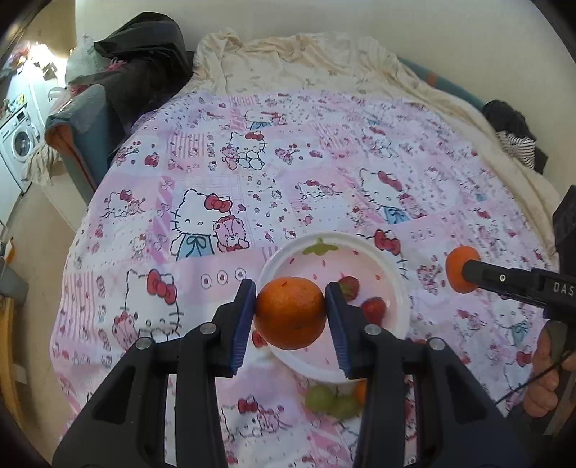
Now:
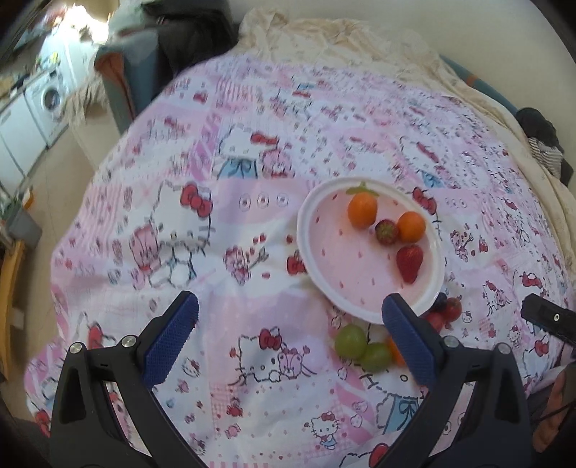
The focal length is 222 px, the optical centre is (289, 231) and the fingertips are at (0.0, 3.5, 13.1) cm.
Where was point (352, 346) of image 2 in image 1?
[319, 403]
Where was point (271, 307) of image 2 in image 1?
[243, 380]
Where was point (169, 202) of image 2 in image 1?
[138, 289]
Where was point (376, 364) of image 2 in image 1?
[346, 412]
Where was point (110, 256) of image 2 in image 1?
[99, 343]
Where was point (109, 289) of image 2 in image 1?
[105, 373]
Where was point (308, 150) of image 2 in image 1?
[262, 209]
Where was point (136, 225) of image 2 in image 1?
[114, 315]
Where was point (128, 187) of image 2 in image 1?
[99, 275]
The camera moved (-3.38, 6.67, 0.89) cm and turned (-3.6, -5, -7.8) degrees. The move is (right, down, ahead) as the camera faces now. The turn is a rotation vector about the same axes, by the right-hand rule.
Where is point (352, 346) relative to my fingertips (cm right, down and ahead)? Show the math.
Same point in image 1: (319, 403)
Lens distortion: too large to triangulate
Depth ≈ 17.7 cm
Right of the camera ≈ 5.7 cm
Down from the camera ≈ 10.5 cm
Offset = (right, down, depth) - fingertips = (5.7, 10.5, 17.7) - (0.0, 3.5, 13.1) = (5.7, 7.0, 4.6) cm
Is that point where the fingertips would close? no
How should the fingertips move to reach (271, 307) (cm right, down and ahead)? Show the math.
Same point in image 1: (243, 380)
Lens distortion: too large to triangulate
Depth ≈ 19.4 cm
Right of the camera ≈ -1.6 cm
Down from the camera ≈ 7.0 cm
Offset = (right, down, depth) - fingertips = (-1.6, 7.0, 19.4) - (0.0, 3.5, 13.1) = (-1.6, 3.5, 6.3) cm
Is that point where the fingertips would close? no
